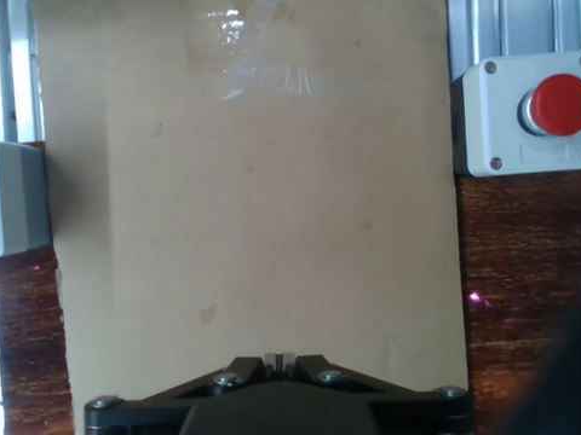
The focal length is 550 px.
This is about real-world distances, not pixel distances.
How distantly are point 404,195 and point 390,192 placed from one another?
0.011 m

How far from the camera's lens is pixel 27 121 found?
395 mm

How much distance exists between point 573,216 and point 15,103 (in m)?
0.413

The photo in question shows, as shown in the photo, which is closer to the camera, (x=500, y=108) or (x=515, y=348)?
(x=500, y=108)

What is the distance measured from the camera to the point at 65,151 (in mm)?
392

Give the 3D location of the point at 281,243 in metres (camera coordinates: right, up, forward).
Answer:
(-0.007, -0.019, 0.397)

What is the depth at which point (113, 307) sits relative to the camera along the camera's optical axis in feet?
1.313

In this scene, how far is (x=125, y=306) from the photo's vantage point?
15.75 inches

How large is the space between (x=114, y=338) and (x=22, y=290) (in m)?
0.076

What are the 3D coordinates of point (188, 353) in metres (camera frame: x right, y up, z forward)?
(-0.075, -0.100, 0.402)

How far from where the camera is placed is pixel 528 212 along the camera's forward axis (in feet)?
1.316

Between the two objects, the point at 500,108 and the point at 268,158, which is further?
the point at 268,158

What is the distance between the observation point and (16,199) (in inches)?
13.77

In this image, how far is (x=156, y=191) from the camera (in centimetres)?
39.4

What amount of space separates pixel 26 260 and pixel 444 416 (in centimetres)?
36.0

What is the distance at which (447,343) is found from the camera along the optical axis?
0.403 metres

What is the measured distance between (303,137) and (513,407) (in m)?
0.253

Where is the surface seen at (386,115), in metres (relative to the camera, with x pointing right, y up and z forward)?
(0.069, 0.073, 0.391)

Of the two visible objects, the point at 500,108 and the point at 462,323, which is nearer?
the point at 500,108

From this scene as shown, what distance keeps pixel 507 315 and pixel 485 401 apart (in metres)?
0.066

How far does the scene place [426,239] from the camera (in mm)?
398
